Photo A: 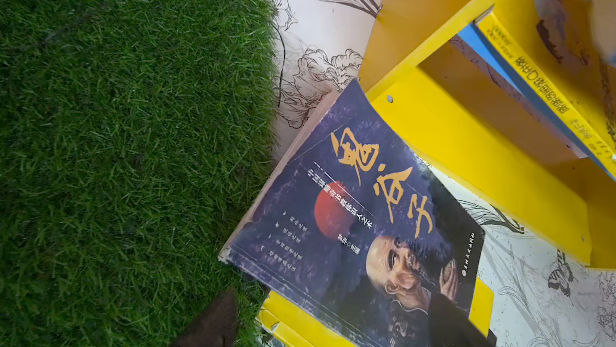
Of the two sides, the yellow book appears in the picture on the right.
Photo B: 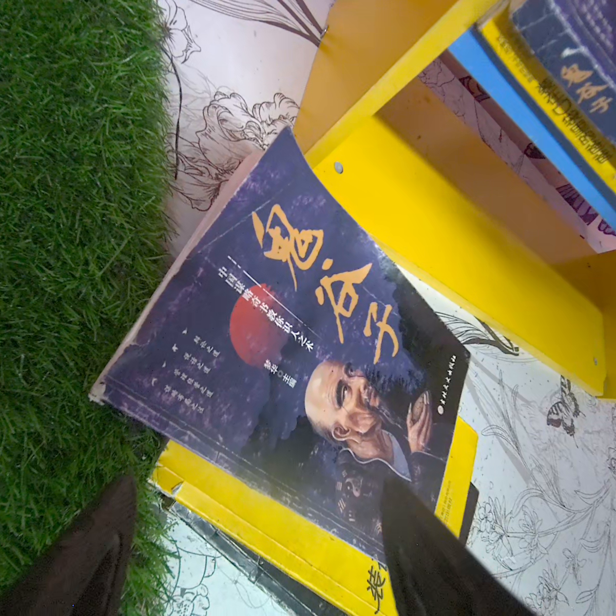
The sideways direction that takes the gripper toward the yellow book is right.
